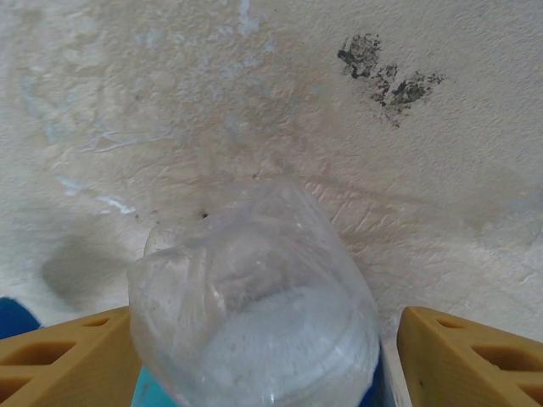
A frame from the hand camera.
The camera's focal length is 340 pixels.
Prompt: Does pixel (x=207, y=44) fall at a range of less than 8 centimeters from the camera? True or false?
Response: False

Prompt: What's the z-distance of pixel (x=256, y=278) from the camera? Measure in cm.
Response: About 8.7 centimeters

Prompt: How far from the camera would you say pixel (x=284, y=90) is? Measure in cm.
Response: About 10.1 centimeters

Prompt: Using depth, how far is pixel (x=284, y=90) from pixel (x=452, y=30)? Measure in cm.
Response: About 5.1 centimeters

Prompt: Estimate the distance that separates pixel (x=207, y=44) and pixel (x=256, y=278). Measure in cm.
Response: About 6.9 centimeters

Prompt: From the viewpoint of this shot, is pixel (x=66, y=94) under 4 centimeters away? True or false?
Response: False

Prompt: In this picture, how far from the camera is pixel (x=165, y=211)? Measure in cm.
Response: About 11.5 centimeters

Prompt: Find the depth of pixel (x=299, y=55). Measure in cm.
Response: About 9.8 centimeters

